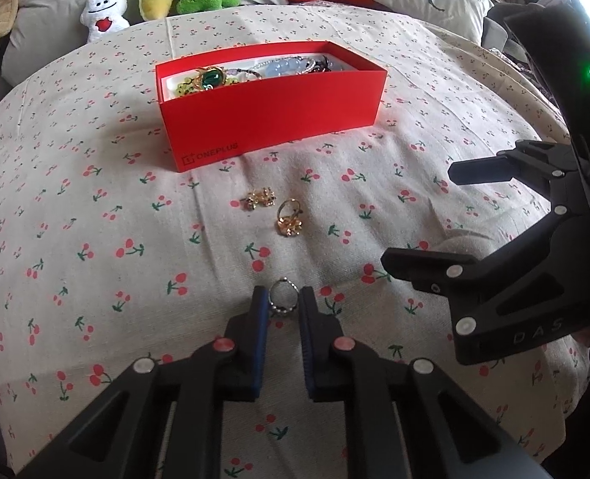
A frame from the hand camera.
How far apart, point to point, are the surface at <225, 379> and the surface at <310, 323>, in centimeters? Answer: 3.8 centimeters
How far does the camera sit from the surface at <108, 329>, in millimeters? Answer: 104 millimeters
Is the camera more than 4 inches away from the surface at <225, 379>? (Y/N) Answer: N
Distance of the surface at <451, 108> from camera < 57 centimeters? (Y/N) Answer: Y
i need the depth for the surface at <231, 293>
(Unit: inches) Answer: 4.8 inches
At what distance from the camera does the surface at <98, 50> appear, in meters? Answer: 0.255 meters
